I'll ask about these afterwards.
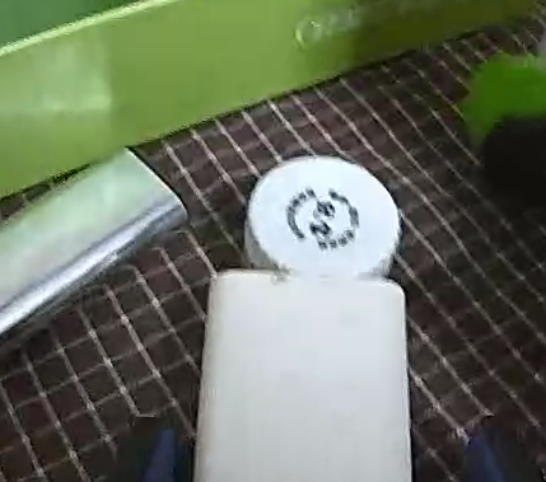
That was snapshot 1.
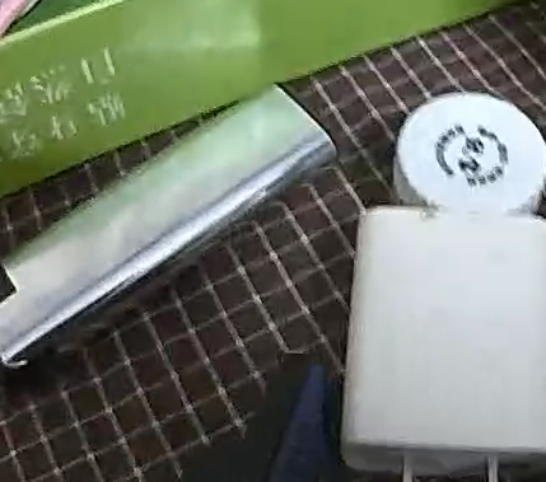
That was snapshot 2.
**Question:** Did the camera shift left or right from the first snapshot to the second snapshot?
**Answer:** left

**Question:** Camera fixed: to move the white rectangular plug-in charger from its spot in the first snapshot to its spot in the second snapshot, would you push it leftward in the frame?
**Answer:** no

